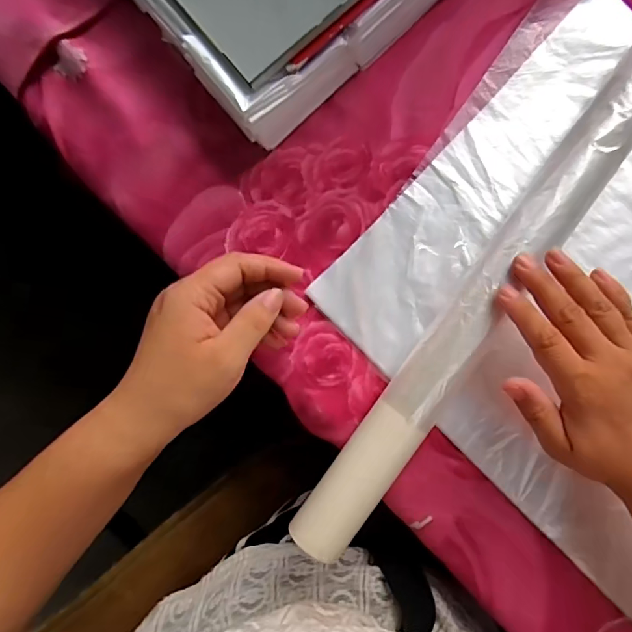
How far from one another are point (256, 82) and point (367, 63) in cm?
8.8

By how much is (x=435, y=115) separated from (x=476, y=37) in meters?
0.061

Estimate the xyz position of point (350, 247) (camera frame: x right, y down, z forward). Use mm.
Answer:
(26, -48, 325)

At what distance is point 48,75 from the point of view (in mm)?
376

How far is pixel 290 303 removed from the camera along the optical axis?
0.926ft

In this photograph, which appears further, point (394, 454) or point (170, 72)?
point (170, 72)

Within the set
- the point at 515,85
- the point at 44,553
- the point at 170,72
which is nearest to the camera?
the point at 44,553

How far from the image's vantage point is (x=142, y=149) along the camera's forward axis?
0.361 metres

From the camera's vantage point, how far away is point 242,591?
36.2 cm

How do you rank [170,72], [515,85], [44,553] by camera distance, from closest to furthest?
[44,553] → [515,85] → [170,72]

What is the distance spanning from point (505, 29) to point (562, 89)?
58 mm

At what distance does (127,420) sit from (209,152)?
202 mm

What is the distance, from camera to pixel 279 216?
13.41 inches

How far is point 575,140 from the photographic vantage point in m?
0.279

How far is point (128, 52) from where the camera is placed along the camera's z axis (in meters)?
0.360

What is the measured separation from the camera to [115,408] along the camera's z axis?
254 mm

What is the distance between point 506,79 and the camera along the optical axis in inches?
12.36

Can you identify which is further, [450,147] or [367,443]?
[450,147]

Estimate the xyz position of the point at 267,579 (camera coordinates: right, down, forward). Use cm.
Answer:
(-3.7, 21.1, 36.5)

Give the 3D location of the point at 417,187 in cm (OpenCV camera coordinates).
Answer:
(7.3, -9.0, 32.0)

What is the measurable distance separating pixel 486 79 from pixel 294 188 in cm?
15.4

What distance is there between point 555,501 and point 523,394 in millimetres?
106
